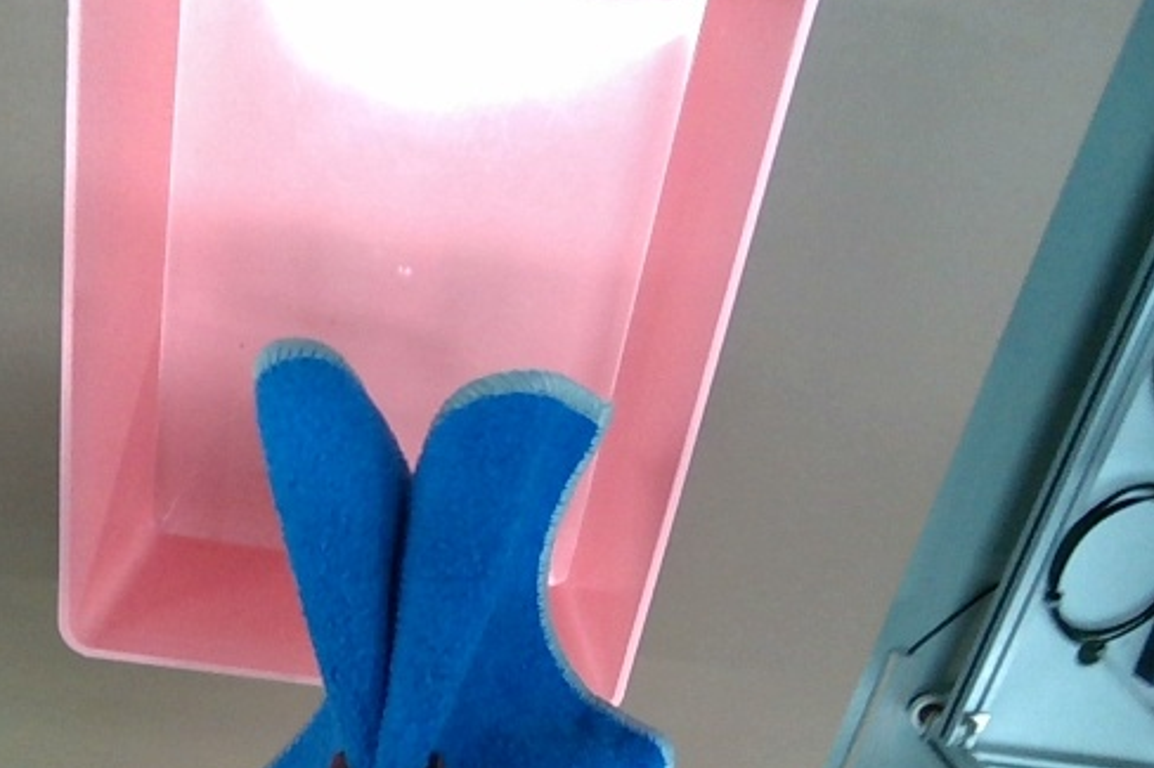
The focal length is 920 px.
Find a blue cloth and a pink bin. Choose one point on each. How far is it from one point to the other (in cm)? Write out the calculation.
Blue cloth: at (422, 573), depth ≈ 16.4 cm
Pink bin: at (448, 135), depth ≈ 40.4 cm
Gap across the image ≈ 16.5 cm
Depth gap = 40.4 - 16.4 = 24.0 cm
Straight-line distance = sqrt(gap across the image^2 + depth gap^2) = sqrt(16.5^2 + 24.0^2) = 29.1 cm
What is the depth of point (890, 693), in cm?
139.9
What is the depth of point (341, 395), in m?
0.186
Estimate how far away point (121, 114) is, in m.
0.344
